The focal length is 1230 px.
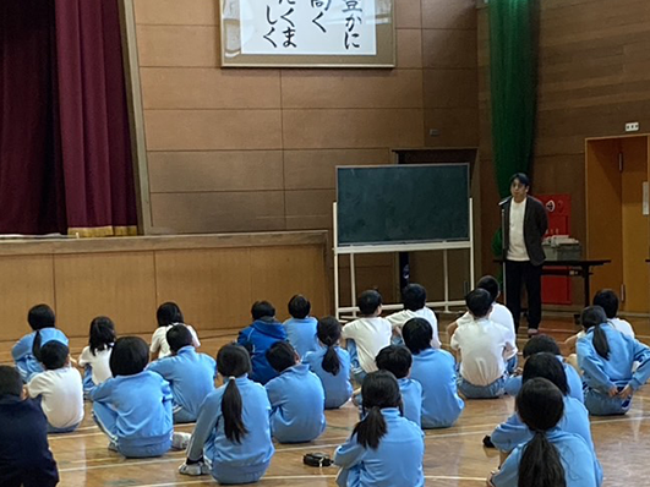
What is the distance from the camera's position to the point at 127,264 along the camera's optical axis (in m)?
13.1

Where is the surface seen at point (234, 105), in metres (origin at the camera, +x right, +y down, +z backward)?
(-1.10, -1.68, -14.97)

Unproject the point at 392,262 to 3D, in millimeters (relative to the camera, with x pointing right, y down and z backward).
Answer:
(865, 244, -15821)

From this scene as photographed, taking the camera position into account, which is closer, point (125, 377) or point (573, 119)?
point (125, 377)

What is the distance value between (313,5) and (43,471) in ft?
32.8

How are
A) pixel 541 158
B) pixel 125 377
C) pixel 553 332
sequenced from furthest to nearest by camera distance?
pixel 541 158 > pixel 553 332 > pixel 125 377

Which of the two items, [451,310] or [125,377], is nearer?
[125,377]

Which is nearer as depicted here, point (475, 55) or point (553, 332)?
point (553, 332)

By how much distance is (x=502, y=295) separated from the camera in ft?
49.5

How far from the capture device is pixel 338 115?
15.4 meters

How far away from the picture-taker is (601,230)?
48.1ft

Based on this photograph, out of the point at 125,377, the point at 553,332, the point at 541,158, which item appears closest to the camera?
the point at 125,377

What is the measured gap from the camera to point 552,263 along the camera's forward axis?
44.8ft

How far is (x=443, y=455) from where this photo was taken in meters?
7.10

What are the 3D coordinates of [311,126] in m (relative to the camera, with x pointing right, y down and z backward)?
(-0.17, -1.46, -15.33)

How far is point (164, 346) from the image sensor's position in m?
9.11

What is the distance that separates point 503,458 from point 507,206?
7.23 m

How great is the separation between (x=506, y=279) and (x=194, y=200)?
420 centimetres

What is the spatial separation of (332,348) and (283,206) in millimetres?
7176

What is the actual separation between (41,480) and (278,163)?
950 cm

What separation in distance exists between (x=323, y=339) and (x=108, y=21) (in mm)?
7632

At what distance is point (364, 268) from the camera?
51.4 ft

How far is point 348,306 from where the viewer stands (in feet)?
50.8
